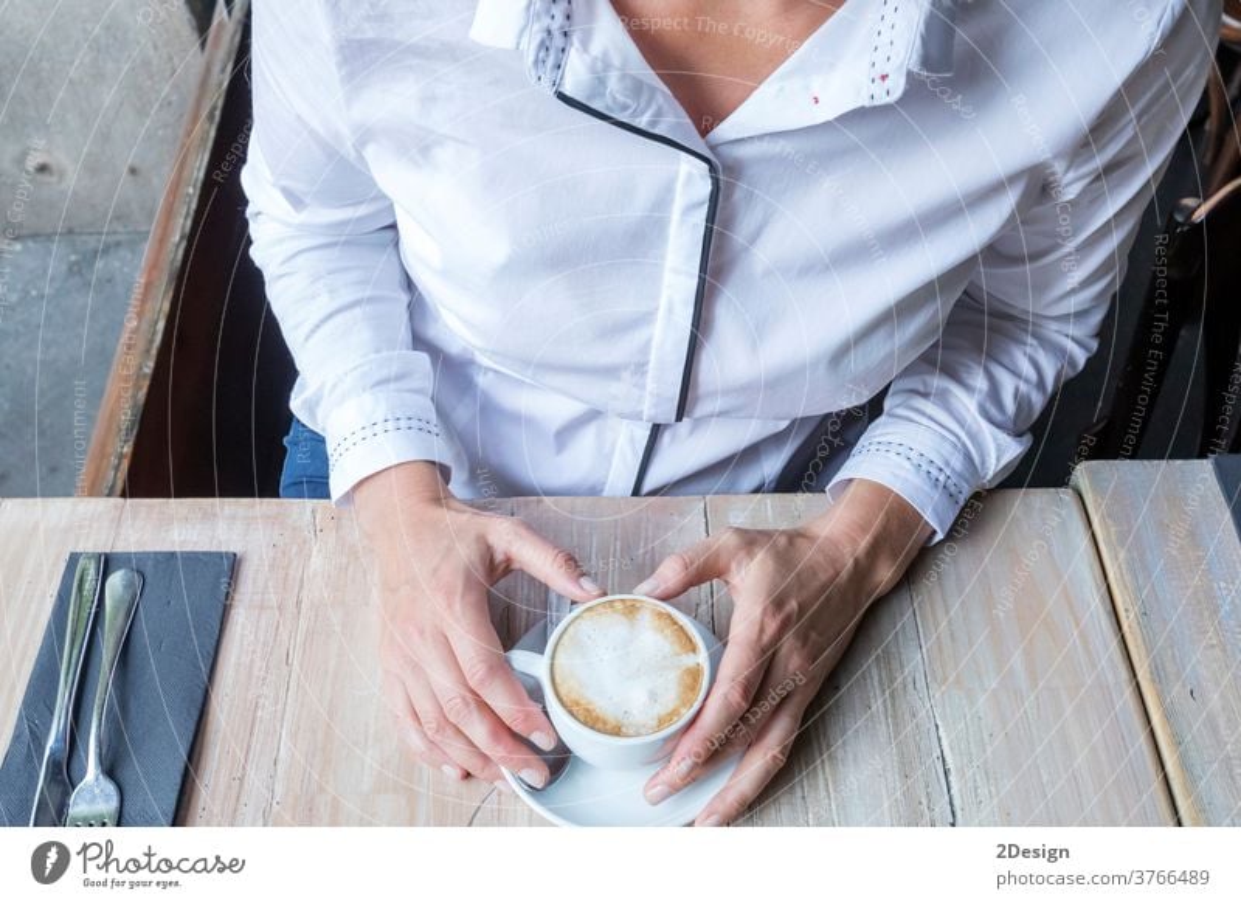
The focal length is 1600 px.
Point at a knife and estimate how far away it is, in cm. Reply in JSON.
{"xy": [64, 695], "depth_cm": 94.0}
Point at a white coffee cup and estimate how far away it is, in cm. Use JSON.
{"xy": [605, 740], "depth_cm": 88.9}
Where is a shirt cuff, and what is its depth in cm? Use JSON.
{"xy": [382, 439], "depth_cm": 108.2}
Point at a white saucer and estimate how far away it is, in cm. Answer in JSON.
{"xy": [619, 796], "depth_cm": 92.9}
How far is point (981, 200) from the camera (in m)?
1.005
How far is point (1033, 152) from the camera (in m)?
0.981
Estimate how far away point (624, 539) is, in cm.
102.7
